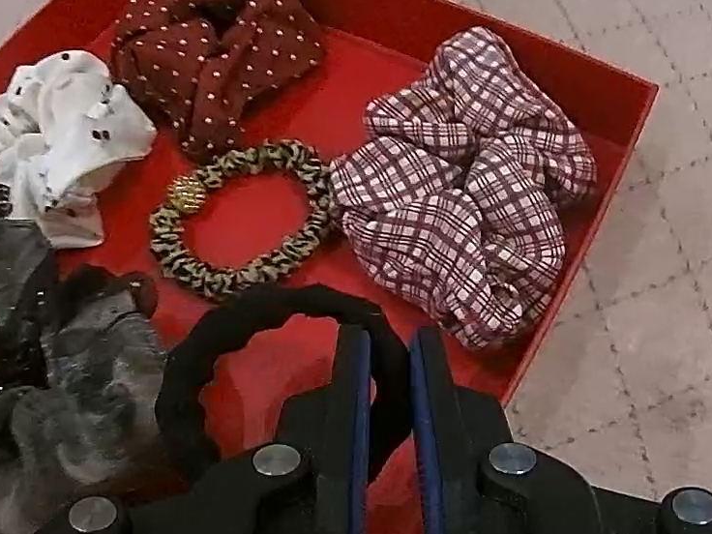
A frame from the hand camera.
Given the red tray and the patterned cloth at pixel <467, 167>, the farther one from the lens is the red tray.
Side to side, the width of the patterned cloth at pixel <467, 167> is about 7.2 cm.
